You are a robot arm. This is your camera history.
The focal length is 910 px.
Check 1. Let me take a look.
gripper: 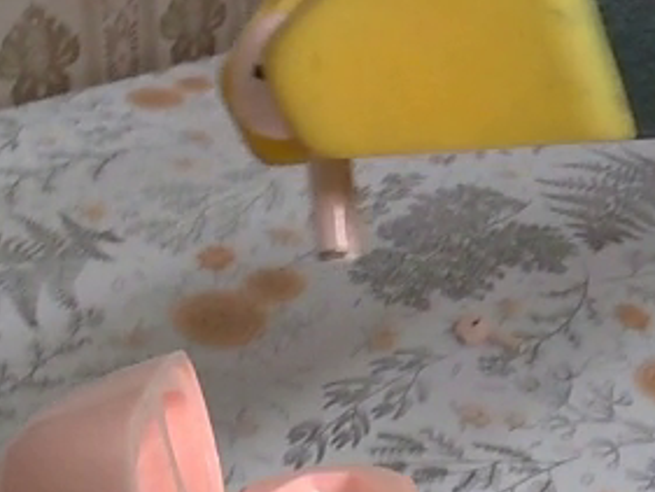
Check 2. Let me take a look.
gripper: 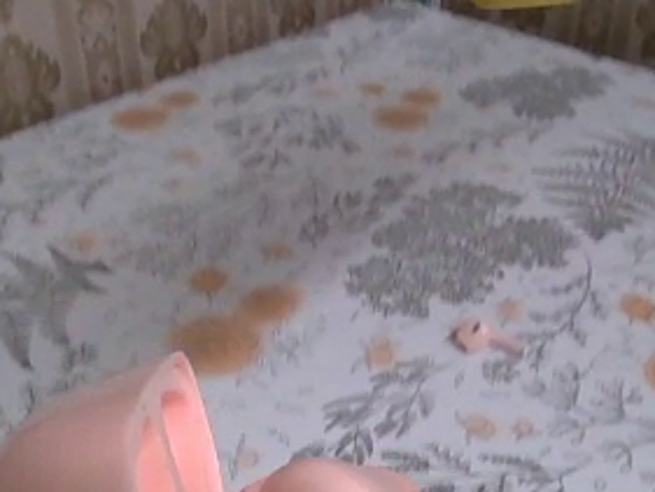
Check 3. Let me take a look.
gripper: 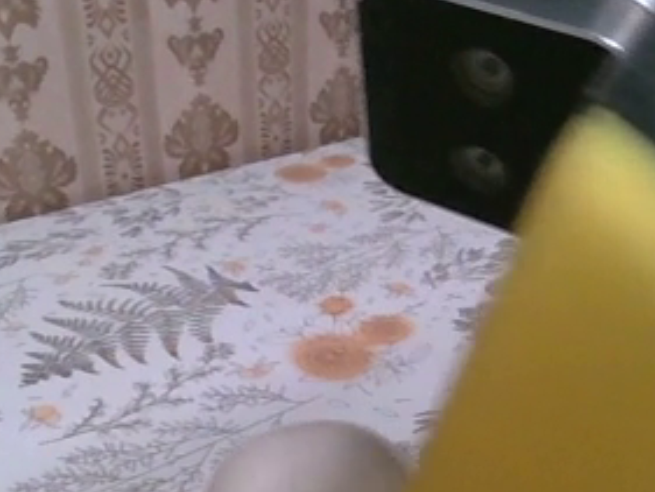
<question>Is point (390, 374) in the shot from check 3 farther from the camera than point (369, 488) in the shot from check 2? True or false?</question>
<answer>True.</answer>
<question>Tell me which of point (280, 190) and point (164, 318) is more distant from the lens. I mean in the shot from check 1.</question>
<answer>Point (280, 190).</answer>
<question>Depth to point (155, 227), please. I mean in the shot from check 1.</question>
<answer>Roughly 50.6 centimeters.</answer>
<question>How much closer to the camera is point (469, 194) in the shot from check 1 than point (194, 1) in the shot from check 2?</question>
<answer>15.5 centimeters.</answer>
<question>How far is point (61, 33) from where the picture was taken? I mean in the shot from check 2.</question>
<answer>Roughly 64.6 centimeters.</answer>
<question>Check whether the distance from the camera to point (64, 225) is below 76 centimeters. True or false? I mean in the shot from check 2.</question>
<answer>True.</answer>
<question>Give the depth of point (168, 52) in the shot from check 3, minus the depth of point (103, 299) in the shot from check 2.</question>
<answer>23.6 centimeters.</answer>
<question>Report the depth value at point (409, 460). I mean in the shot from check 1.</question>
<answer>Roughly 36.6 centimeters.</answer>
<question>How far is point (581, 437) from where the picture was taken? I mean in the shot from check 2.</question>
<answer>Roughly 37.7 centimeters.</answer>
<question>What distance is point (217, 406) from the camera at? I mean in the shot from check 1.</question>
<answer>Roughly 38.3 centimeters.</answer>
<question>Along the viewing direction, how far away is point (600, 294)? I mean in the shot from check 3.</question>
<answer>Roughly 4.0 centimeters.</answer>
